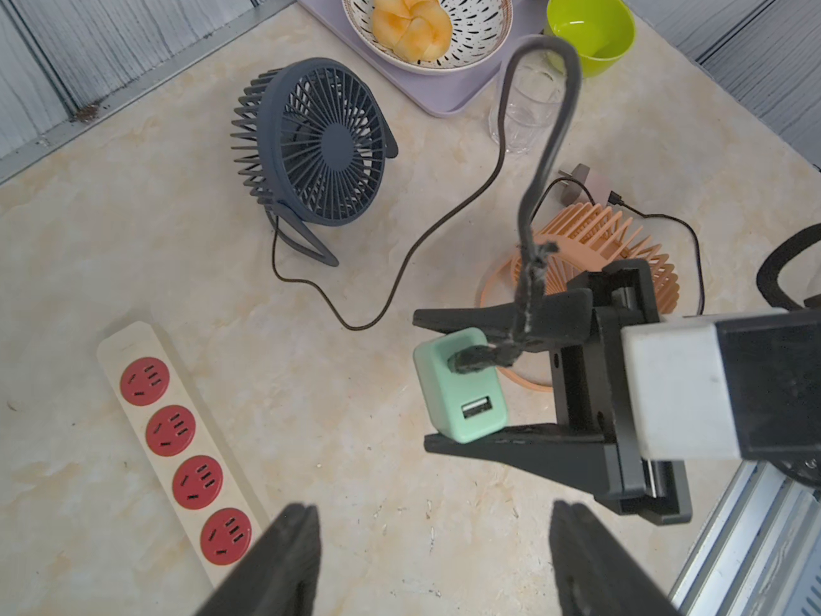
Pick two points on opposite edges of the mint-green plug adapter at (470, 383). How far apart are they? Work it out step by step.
True size ≈ 3.3 cm
Endpoints: (424, 398), (498, 375)
Size in pixels = sqrt((498 - 424)^2 + (398 - 375)^2) = 77 px
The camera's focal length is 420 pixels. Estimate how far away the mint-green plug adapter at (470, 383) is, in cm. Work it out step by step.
Distance = focal length * true size / size in pixels = 420 * 3.3 / 77 = 18.0 cm
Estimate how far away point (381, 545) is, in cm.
35.5
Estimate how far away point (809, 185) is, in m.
0.536
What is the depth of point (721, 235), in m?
0.495
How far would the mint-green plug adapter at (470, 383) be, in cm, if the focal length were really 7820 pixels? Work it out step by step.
Distance = focal length * true size / size in pixels = 7820 * 3.3 / 77 = 335.1 cm
